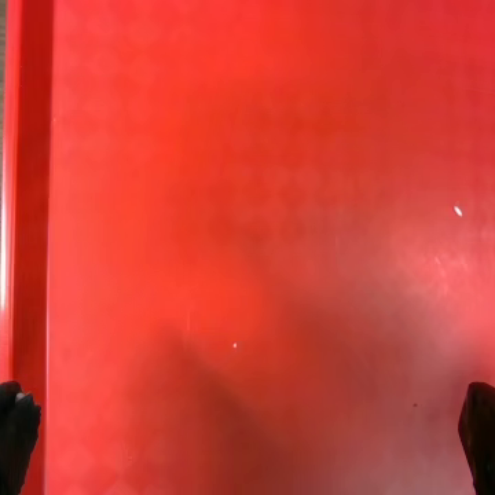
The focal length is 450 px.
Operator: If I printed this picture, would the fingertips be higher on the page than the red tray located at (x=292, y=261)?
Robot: No.
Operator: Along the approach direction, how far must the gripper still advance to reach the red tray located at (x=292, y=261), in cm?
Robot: 11.8cm.
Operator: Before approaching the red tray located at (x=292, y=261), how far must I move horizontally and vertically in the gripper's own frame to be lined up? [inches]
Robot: 0.8in to the right, then 1.1in down.
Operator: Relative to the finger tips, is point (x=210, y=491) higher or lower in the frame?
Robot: Lower.
